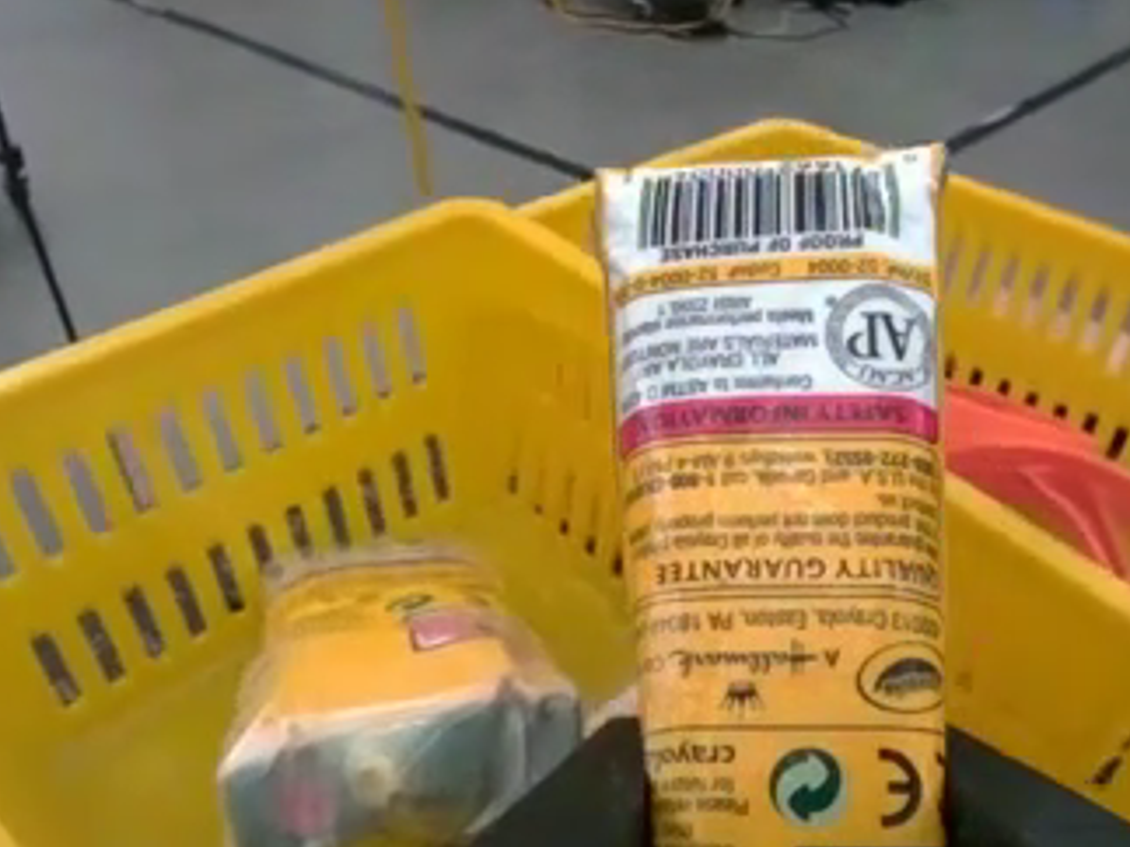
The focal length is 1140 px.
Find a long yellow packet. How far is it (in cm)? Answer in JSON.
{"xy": [778, 512], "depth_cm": 9.1}
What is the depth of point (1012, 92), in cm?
348.1
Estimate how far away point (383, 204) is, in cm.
266.8
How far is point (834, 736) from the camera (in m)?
0.09
